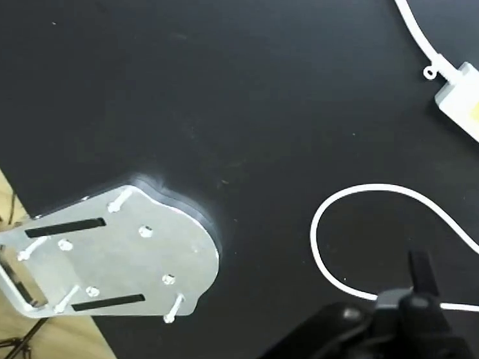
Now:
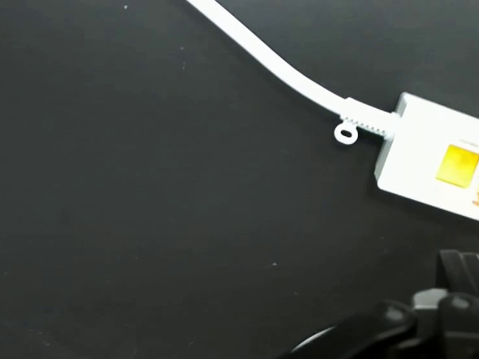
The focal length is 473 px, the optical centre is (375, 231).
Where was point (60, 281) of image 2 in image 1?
[223, 99]
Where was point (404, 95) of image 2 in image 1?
[467, 63]
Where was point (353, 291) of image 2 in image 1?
[390, 167]
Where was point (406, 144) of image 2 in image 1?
[461, 91]
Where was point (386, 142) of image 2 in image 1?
[449, 85]
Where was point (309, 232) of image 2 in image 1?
[382, 122]
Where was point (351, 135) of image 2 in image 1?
[432, 74]
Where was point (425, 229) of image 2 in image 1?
[445, 144]
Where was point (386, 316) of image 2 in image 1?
on the gripper
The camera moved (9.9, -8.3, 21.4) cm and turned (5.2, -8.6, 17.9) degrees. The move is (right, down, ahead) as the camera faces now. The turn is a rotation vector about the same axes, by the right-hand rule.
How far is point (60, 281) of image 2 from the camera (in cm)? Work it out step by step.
Same point in image 1: (223, 99)
Lens distortion: small
With the camera's turn undone = (223, 99) rotated by (-5.2, 8.6, -17.9) degrees = (275, 187)
Parallax in x = 275 − 60 = 215 px
Pixels from centre = 275 − 375 = -100 px
Depth = (focal length × move right − pixels from centre × move ahead) ÷ parallax = (473 × 9.9 − (-100) × 21.4) ÷ 215 = (4682.7 − (-2140)) ÷ 215 = 6822.7 ÷ 215 = 31.7 cm
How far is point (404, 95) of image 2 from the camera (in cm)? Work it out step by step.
Same point in image 1: (467, 63)
Lens distortion: small
With the camera's turn undone = (467, 63) rotated by (-5.2, 8.6, -17.9) degrees = (488, 74)
Parallax in x = 488 − 404 = 84 px
Pixels from centre = 488 − 375 = 113 px
Depth = (focal length × move right − pixels from centre × move ahead) ÷ parallax = (473 × 9.9 − 113 × 21.4) ÷ 84 = (4682.7 − 2418.2) ÷ 84 = 2264.5 ÷ 84 = 27.0 cm
